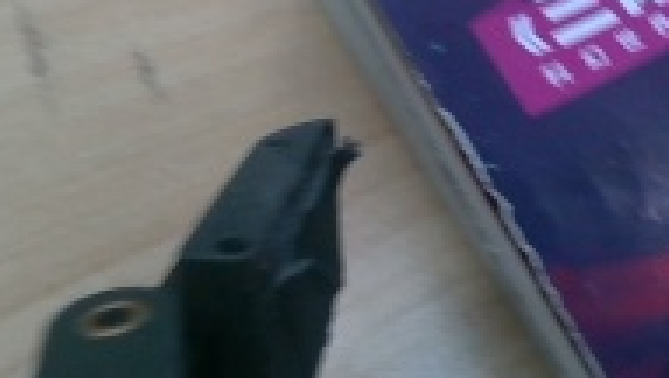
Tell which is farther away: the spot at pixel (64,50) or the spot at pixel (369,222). spot at pixel (64,50)
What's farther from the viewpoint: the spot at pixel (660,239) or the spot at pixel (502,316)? spot at pixel (502,316)
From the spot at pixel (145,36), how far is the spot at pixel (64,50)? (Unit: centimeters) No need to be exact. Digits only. 2
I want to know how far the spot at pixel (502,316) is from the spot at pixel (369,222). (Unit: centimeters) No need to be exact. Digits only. 3
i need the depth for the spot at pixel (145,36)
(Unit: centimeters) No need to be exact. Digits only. 19
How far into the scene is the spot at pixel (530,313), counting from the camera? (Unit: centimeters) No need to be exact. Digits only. 14
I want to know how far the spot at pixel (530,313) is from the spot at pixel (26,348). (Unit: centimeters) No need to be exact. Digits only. 9
